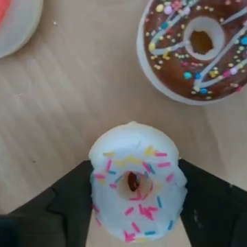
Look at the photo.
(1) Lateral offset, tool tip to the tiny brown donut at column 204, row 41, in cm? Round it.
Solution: right: 3 centimeters
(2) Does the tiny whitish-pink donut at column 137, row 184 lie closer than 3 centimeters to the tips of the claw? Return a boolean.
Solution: true
